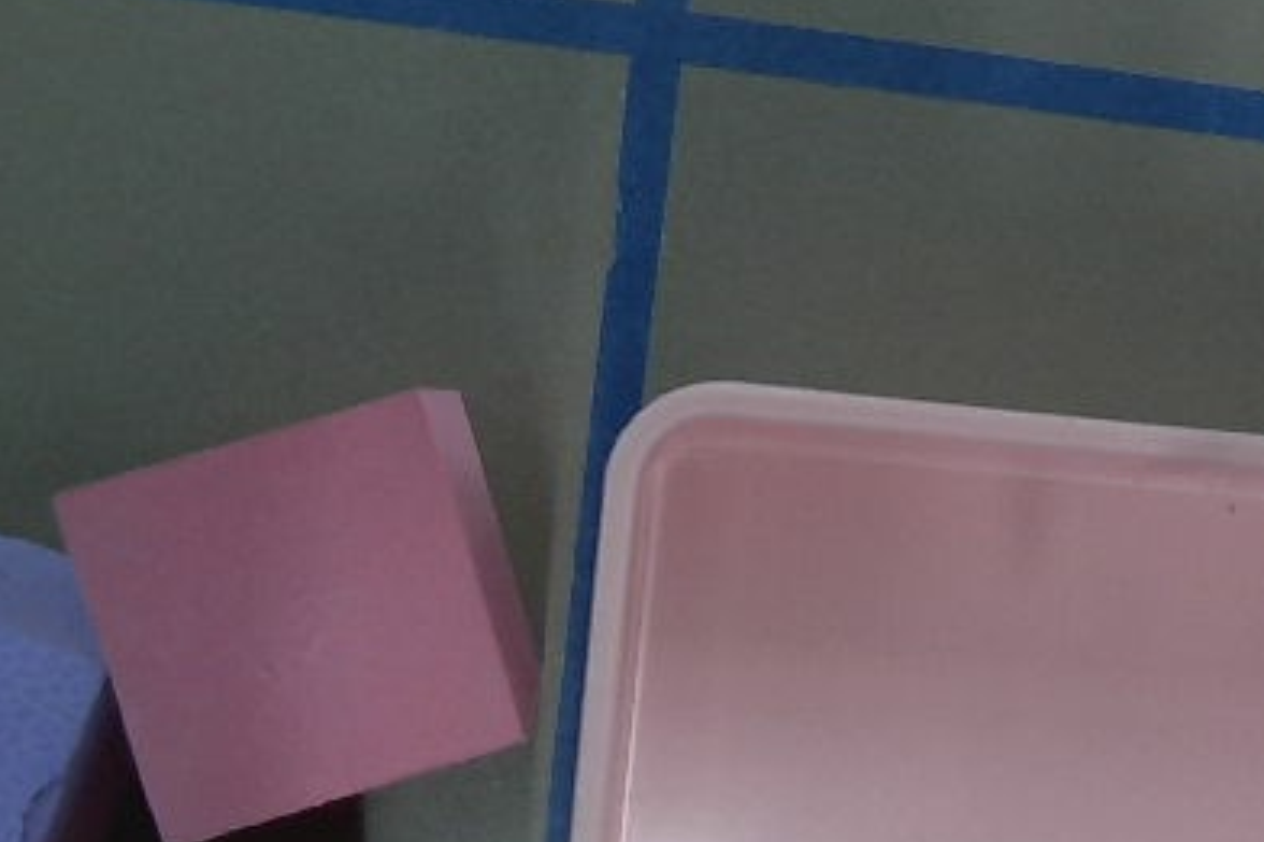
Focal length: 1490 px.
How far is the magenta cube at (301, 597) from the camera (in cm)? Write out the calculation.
True span ≈ 5.9 cm
Opposite edges: (254, 441), (361, 793)
Apparent span = √((361 − 254)² + (793 − 441)²) = 368 px
Distance from the camera = focal length × true span / apparent span = 1490 × 5.9 / 368 = 23.9 cm
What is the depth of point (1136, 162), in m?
0.302
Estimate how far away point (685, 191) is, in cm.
29.5
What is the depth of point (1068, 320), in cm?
30.4
